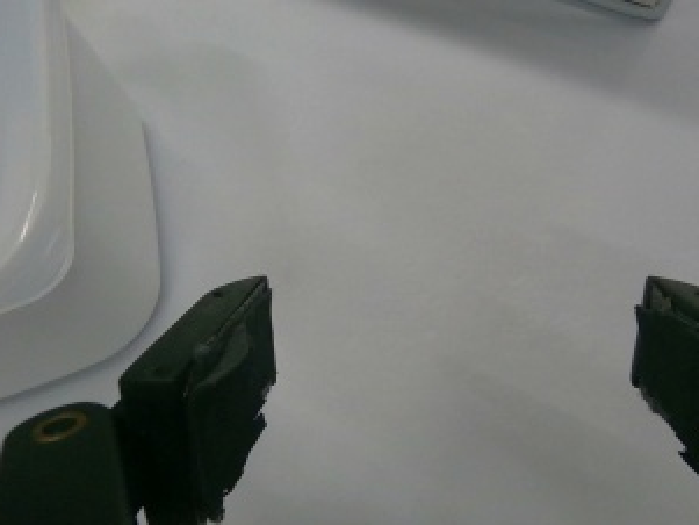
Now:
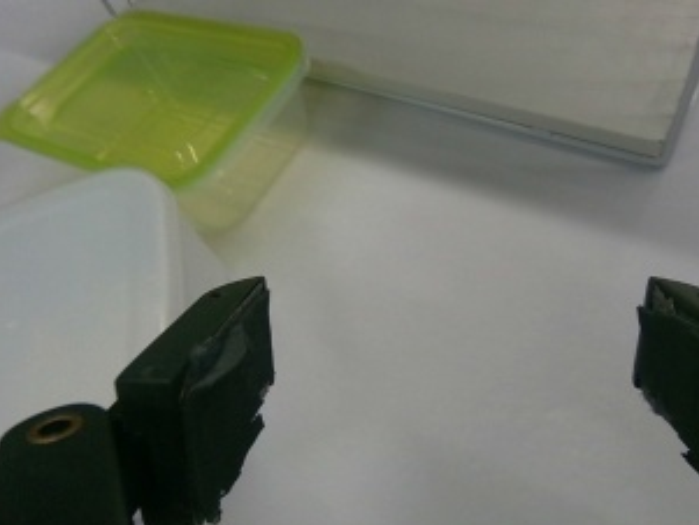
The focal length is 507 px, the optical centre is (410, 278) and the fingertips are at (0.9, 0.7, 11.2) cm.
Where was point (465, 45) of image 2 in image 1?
out of view
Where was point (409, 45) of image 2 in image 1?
out of view
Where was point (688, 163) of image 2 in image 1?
[685, 19]
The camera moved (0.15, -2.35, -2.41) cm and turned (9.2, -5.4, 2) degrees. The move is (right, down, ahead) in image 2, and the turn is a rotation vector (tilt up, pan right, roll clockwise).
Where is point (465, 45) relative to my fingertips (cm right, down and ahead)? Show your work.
Same point in image 1: out of view, so can't triangulate
Depth ≈ 28.1 cm
Right of the camera = (x - centre x) × depth / focal length = (465 - 410) × 28.1 / 507 = 3.0 cm
Down from the camera = (y - centre y) × depth / focal length = (45 - 278) × 28.1 / 507 = -12.9 cm
Offset = (right, down, depth) - fingertips = (3.0, -12.9, 28.1) - (0.9, 0.7, 11.2) = (2.1, -13.6, 16.9) cm
Would the fingertips close on that exact spot? no
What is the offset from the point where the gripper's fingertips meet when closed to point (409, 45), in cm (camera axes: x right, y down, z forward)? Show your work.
Same point in image 1: out of view, so can't triangulate
Depth ≈ 29.1 cm
Right of the camera = (x - centre x) × depth / focal length = (409 - 410) × 29.1 / 507 = -0.1 cm
Down from the camera = (y - centre y) × depth / focal length = (45 - 278) × 29.1 / 507 = -13.4 cm
Offset = (right, down, depth) - fingertips = (-0.1, -13.4, 29.1) - (0.9, 0.7, 11.2) = (-1.0, -14.1, 17.9) cm
Would the fingertips close on that exact spot? no
